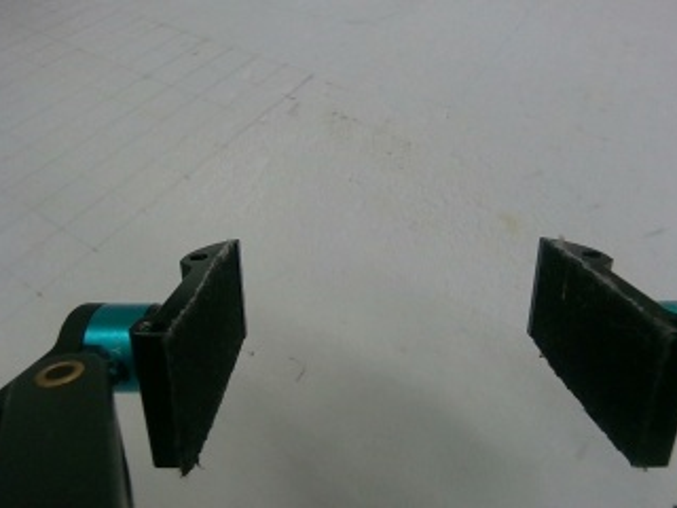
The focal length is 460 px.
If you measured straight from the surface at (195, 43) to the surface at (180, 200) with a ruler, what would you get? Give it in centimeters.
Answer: 13.4 cm
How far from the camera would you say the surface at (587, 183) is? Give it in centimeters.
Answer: 19.0 cm
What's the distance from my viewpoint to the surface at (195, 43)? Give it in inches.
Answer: 10.7 in
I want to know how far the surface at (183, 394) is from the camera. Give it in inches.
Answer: 2.8 in
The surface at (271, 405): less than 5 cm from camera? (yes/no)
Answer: no
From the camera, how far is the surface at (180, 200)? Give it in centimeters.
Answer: 18.8 cm
